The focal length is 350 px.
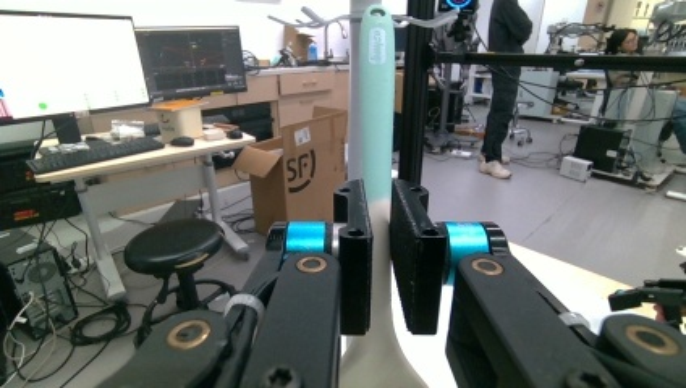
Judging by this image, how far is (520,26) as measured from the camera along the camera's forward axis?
298.4cm

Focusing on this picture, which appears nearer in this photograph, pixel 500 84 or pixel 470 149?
pixel 500 84

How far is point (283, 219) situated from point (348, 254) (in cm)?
190.2

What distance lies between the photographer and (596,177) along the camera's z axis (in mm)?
3066

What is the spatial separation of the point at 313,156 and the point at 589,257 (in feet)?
5.328

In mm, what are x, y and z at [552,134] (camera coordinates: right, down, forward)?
(2668, -757, 4453)

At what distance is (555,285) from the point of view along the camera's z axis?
2.100 feet

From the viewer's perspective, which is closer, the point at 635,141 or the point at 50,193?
the point at 50,193

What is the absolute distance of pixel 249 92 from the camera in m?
2.814

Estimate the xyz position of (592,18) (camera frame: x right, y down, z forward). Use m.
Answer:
(3.204, -2.258, 4.470)

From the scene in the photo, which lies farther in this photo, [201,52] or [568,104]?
[568,104]

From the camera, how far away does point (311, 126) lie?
1.907 m

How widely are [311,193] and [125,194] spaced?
95.1cm

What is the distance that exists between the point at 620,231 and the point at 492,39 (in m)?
1.882

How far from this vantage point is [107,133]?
1.687 meters

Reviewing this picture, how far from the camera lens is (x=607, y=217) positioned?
2362mm

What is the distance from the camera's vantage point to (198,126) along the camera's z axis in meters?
1.642

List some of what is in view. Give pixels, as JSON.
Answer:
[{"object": "pale green utensil", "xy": [376, 105]}]
